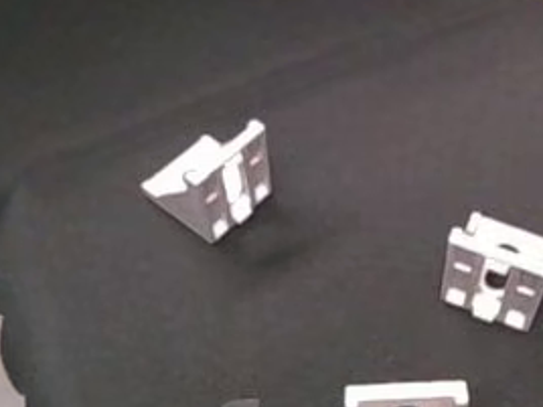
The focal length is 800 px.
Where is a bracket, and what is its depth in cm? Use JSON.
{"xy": [209, 189], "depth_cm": 28.1}
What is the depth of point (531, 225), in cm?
31.5
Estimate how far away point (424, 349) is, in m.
0.281
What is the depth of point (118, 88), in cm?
36.1
